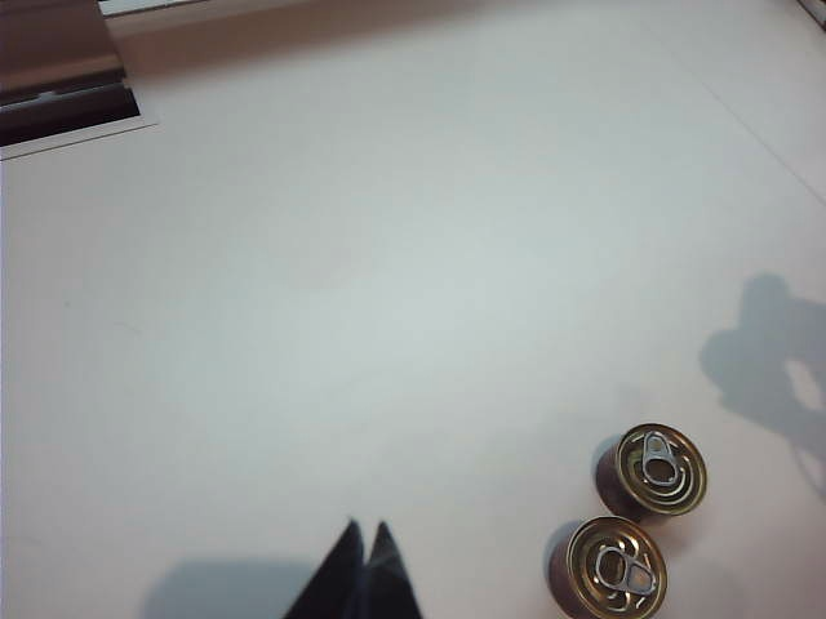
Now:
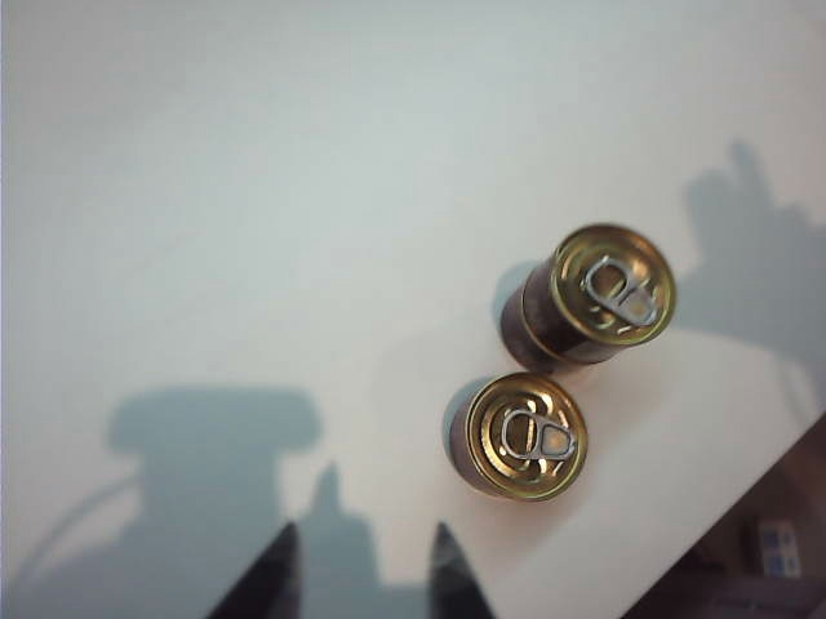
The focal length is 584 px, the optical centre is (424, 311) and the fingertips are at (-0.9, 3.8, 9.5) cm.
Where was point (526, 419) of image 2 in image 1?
[617, 556]
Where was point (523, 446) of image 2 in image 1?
[613, 578]
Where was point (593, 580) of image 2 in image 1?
out of view
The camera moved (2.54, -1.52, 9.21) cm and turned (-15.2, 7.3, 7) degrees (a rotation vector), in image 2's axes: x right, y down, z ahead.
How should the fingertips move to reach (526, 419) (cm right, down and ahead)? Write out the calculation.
Match in image 1: (617, 556)
Lens distortion: small
Without the rotation = (617, 556) rotated by (15.2, -7.3, -7) degrees = (544, 366)
Shift in y = 366 - 419 = -53 px
Pixels from centre = 366 - 311 = 55 px
Depth = (focal length * move down - pixels from centre * move ahead) / shift = (584 * (-1.52) - 55 * 9.21) / (-53) = (-887.68 - 506.55) / (-53) = -1394.23 / (-53) = 26.3 cm
Right of the camera = (x - centre x) * depth / focal length = (526 - 424) * 26.3 / 584 = 4.6 cm
Down from the camera = (y - centre y) * depth / focal length = (419 - 311) * 26.3 / 584 = 4.9 cm
Offset = (right, down, depth) - fingertips = (4.6, 4.9, 26.3) - (-0.9, 3.8, 9.5) = (5.5, 1.1, 16.8) cm
If I closed now, would that point be between the fingertips? no
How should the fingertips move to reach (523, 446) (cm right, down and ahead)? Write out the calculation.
Match in image 1: (613, 578)
Lens distortion: small
Without the rotation = (613, 578) rotated by (15.2, -7.3, -7) degrees = (542, 385)
Shift in y = 385 - 446 = -61 px
Pixels from centre = 385 - 311 = 74 px
Depth = (focal length * move down - pixels from centre * move ahead) / shift = (584 * (-1.52) - 74 * 9.21) / (-61) = (-887.68 - 681.54) / (-61) = -1569.22 / (-61) = 25.7 cm
Right of the camera = (x - centre x) * depth / focal length = (523 - 424) * 25.7 / 584 = 4.4 cm
Down from the camera = (y - centre y) * depth / focal length = (446 - 311) * 25.7 / 584 = 5.9 cm
Offset = (right, down, depth) - fingertips = (4.4, 5.9, 25.7) - (-0.9, 3.8, 9.5) = (5.3, 2.1, 16.2) cm
If I closed now, would that point be between the fingertips? no
